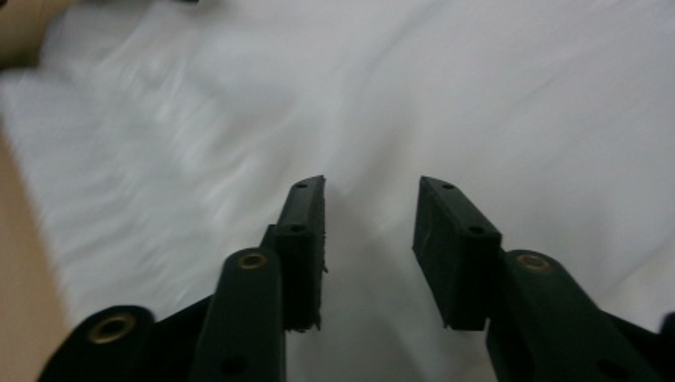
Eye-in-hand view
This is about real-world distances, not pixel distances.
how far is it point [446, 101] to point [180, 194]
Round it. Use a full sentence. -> As the crow flies, point [446, 101] to point [180, 194] is 14 centimeters.
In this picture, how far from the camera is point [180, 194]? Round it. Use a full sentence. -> Along the camera's viewing axis, point [180, 194] is 17 centimeters out.
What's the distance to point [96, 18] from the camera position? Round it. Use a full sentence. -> Relative to the camera, point [96, 18] sits at a depth of 24 centimeters.
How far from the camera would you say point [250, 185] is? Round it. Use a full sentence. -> Seen from the camera, point [250, 185] lies at a depth of 16 centimeters.
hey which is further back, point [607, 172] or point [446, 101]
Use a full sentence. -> Of the two, point [607, 172] and point [446, 101], the farther is point [446, 101].
